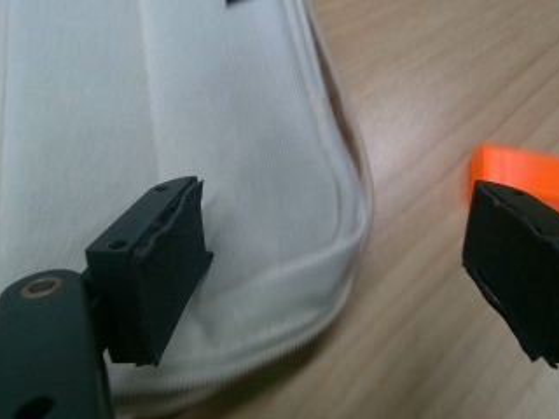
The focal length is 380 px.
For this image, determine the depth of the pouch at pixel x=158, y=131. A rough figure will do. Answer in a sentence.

The distance from the camera to the pouch at pixel x=158, y=131 is 14 centimeters.

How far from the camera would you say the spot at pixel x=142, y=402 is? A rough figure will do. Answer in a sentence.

From the lens, the spot at pixel x=142, y=402 is about 10 centimeters away.

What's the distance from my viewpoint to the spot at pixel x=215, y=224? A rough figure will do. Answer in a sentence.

The distance between the camera and the spot at pixel x=215, y=224 comes out to 12 centimeters.

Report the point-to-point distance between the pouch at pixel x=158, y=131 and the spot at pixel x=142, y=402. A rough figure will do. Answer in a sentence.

The vector from the pouch at pixel x=158, y=131 to the spot at pixel x=142, y=402 has a length of 9 centimeters.

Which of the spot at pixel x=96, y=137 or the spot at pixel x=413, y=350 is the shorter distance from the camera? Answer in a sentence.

Of the two, the spot at pixel x=96, y=137 and the spot at pixel x=413, y=350, the one nearest the camera is the spot at pixel x=413, y=350.

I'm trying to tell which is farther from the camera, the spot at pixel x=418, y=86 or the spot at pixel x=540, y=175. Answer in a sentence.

From the camera's viewpoint, the farther of the spot at pixel x=418, y=86 and the spot at pixel x=540, y=175 is the spot at pixel x=418, y=86.

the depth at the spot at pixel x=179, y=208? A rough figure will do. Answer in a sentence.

The distance between the camera and the spot at pixel x=179, y=208 comes out to 9 centimeters.

